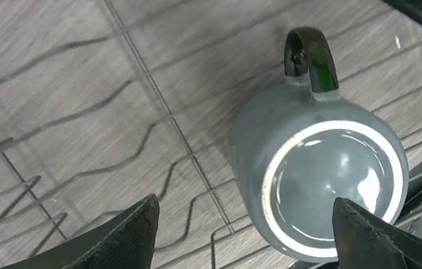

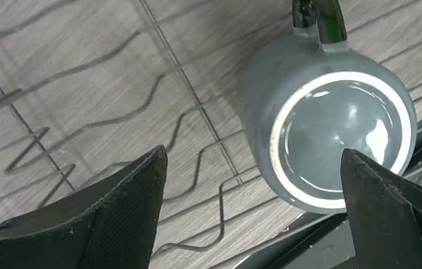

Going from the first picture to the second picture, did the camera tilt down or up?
down
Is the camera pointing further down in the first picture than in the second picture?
no
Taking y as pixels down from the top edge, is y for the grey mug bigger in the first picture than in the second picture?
yes
